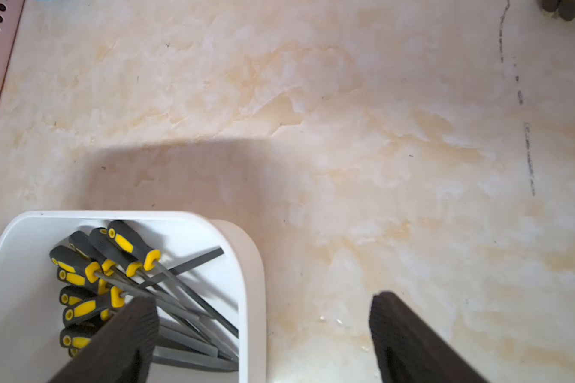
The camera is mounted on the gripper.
hand lateral shift for the white storage box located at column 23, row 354: Left 8.1 inches.
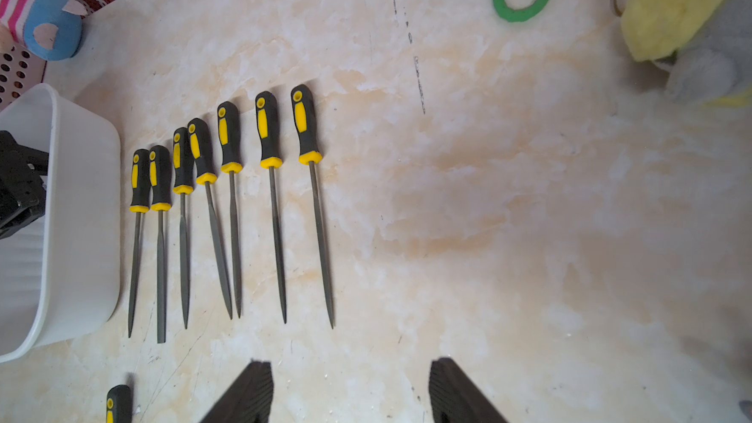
hand lateral shift for the white storage box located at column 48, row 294: Left 9.6 inches.
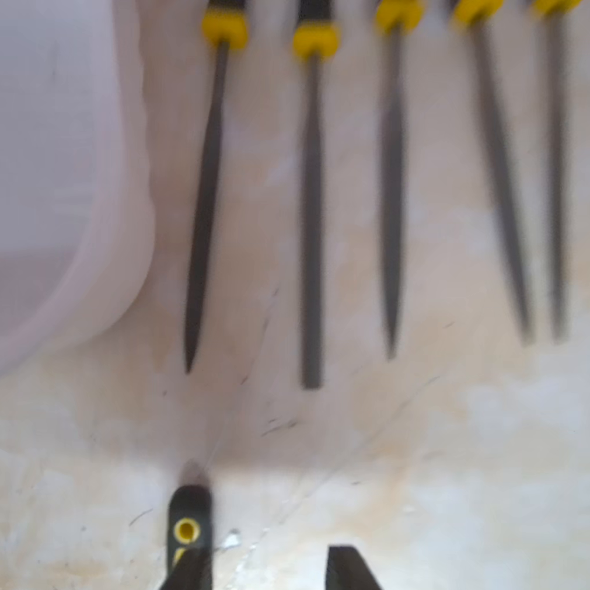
hand lateral shift for the smooth rounded storage box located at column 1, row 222: Left 3.9 inches.
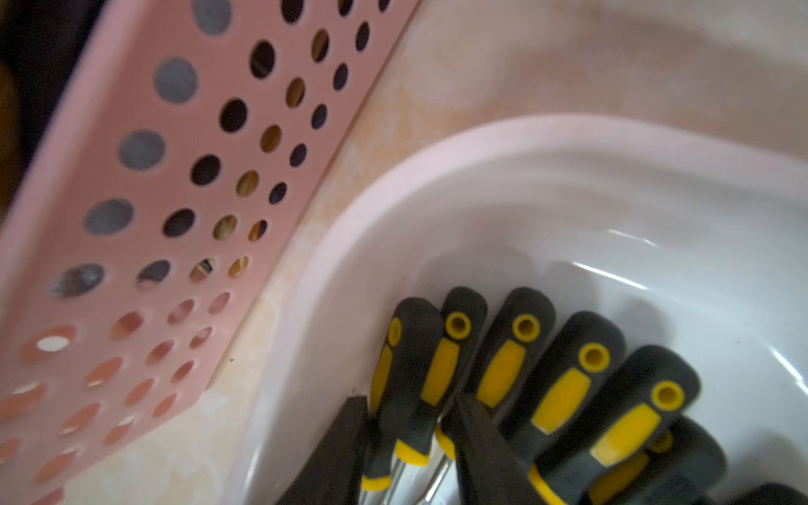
hand lateral shift for the pink perforated basket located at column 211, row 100: Left 1.7 inches.
